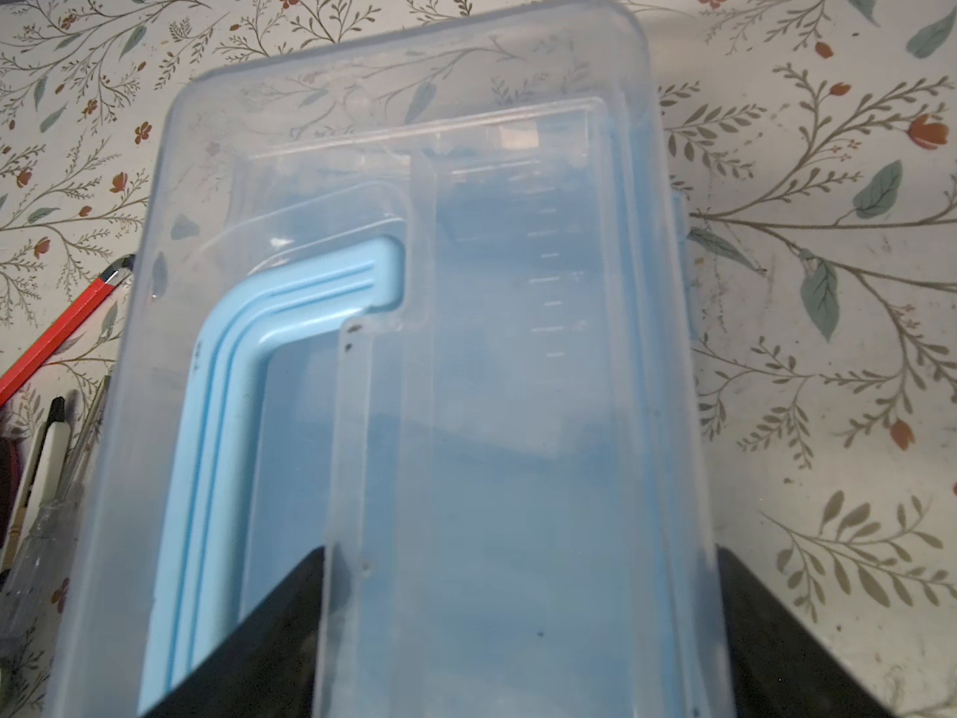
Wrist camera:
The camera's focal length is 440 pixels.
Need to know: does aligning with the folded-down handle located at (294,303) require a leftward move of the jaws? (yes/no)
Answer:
Yes.
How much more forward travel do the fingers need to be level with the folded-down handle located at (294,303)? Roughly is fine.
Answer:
3 centimetres or so.
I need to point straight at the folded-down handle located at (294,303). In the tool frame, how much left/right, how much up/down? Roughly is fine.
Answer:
Move 5 centimetres left and 4 centimetres up.
